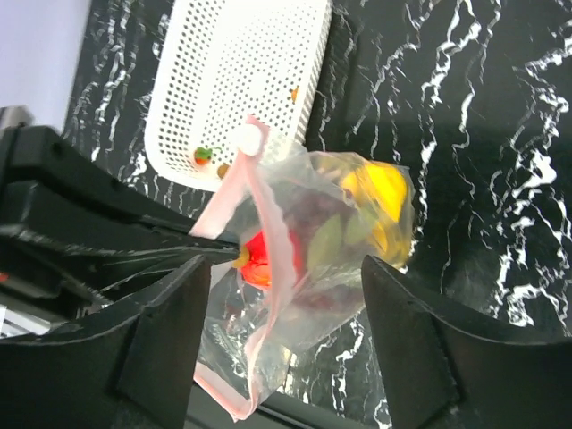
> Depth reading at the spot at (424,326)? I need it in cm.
8 centimetres
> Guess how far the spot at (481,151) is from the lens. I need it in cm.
42 centimetres
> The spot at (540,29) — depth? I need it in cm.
41 centimetres
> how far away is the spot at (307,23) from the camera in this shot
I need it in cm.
52 centimetres
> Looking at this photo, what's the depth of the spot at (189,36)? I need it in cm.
54 centimetres
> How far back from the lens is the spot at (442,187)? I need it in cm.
43 centimetres
